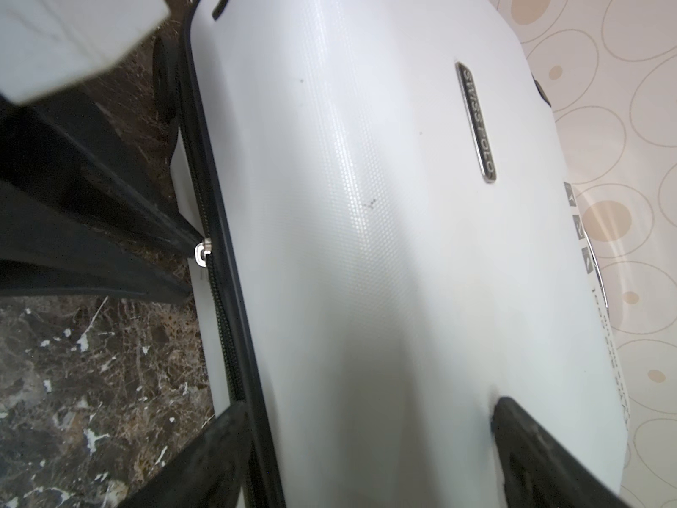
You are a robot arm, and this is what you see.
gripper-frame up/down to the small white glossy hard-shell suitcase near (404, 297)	up: 0.037 m
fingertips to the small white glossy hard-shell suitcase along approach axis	0.010 m
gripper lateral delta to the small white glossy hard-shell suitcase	right: 0.010 m
